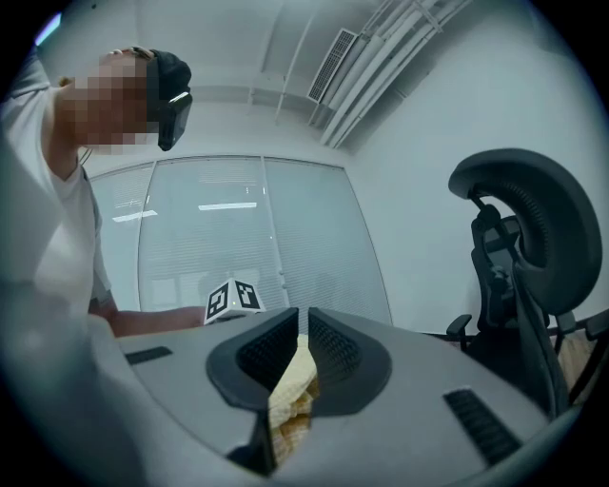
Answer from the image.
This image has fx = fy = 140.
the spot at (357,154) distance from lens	1.89 m
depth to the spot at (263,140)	1.48 m
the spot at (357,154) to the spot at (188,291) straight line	2.54 m
